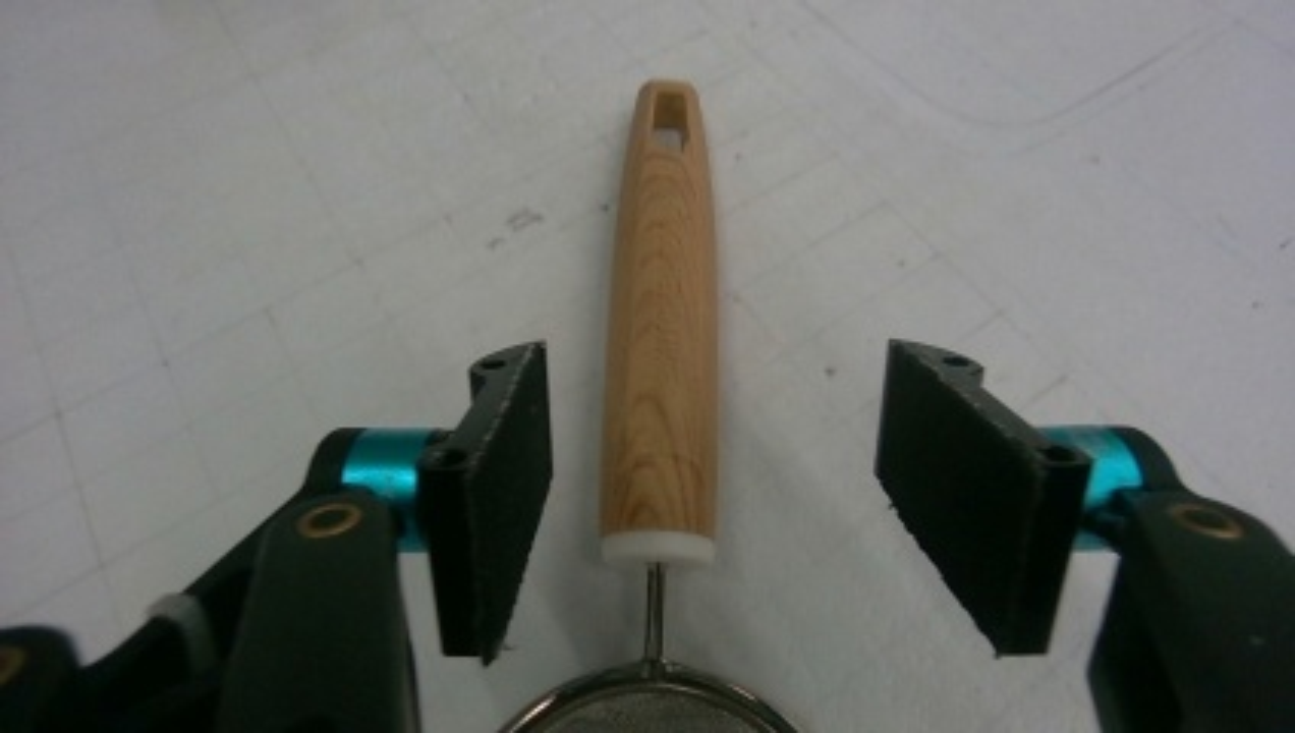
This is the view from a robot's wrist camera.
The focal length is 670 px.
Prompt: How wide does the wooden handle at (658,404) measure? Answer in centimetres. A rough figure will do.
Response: 2cm.

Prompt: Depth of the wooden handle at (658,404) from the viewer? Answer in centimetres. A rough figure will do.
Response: 12cm.

